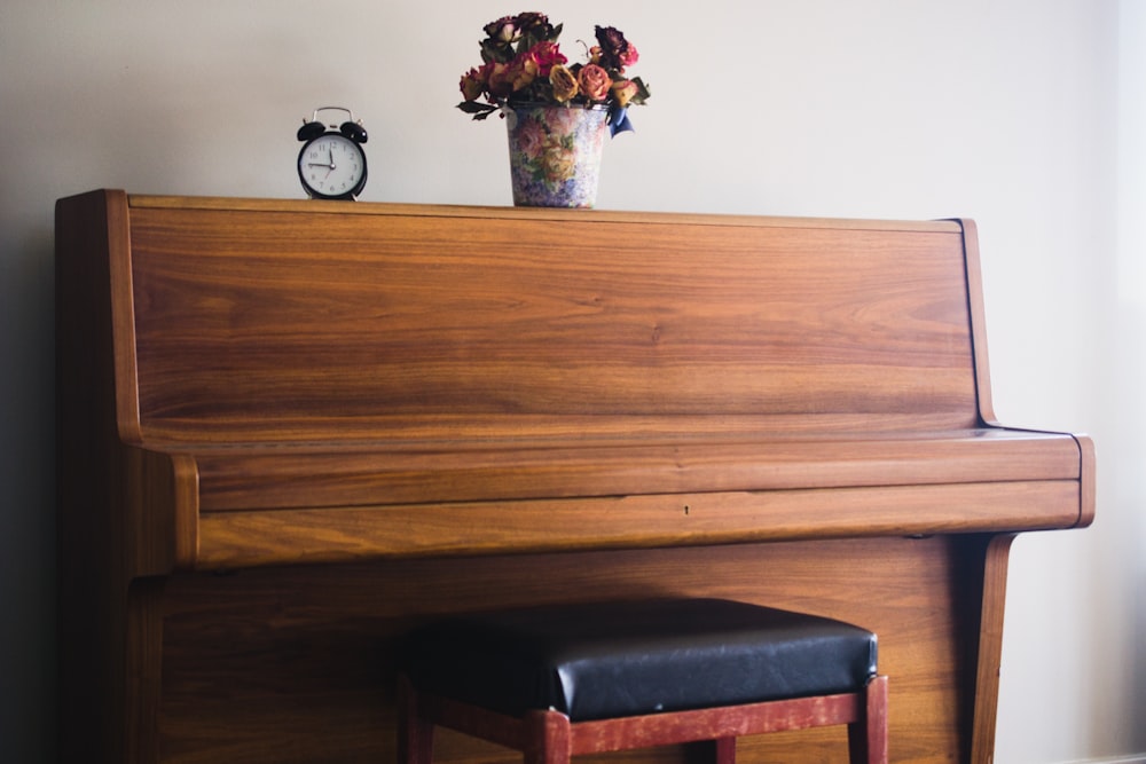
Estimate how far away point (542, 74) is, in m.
2.03
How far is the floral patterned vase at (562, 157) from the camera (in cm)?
203.5
